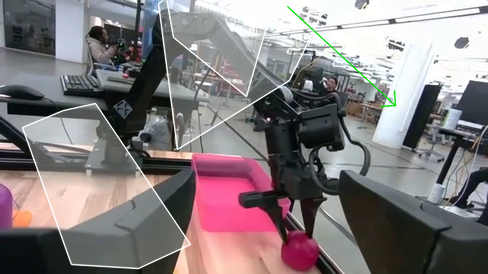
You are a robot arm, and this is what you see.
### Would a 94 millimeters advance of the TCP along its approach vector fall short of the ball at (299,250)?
yes

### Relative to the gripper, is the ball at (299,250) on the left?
no

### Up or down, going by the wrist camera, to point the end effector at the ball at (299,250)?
Shift down, then it points at the ball at (299,250).

